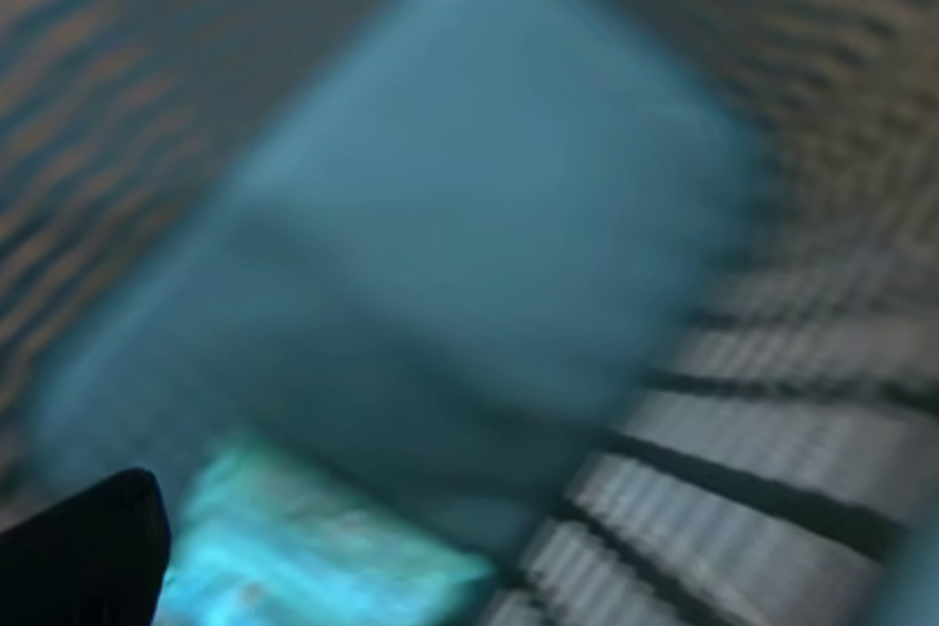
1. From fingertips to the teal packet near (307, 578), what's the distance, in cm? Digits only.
28.0
